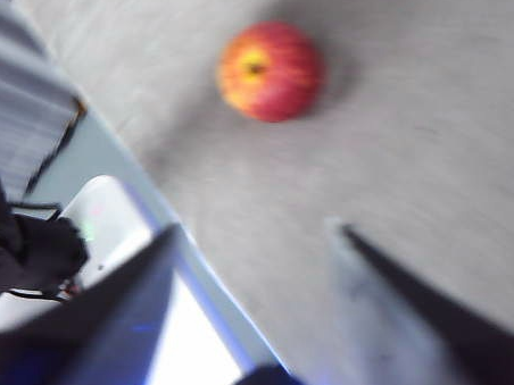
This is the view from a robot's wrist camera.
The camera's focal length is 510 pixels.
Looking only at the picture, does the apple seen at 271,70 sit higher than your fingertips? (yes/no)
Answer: Yes.
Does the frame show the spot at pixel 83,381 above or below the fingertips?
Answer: Below.
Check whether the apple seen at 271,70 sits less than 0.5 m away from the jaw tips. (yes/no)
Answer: Yes.
